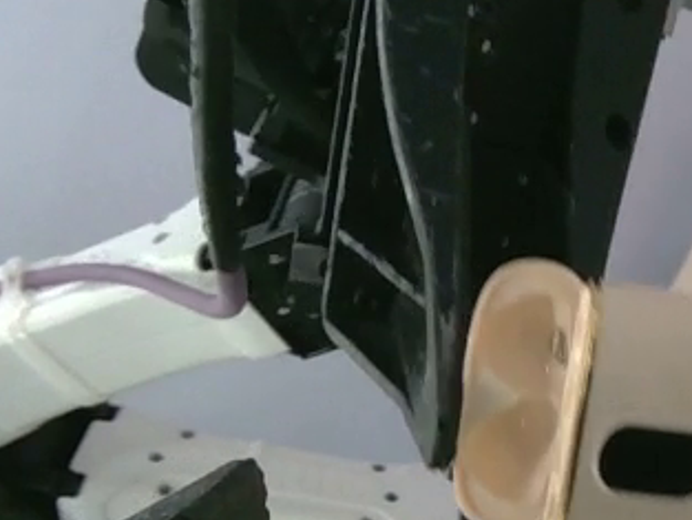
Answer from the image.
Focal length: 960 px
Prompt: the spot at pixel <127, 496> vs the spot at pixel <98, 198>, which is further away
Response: My answer is the spot at pixel <98, 198>.

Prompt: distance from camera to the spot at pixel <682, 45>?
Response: It's 71.8 cm away.

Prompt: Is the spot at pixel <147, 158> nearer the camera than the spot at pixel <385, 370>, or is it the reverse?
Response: Pretty sure it's the spot at pixel <385, 370>.

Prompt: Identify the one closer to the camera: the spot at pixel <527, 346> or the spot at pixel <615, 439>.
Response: The spot at pixel <615, 439> is closer.

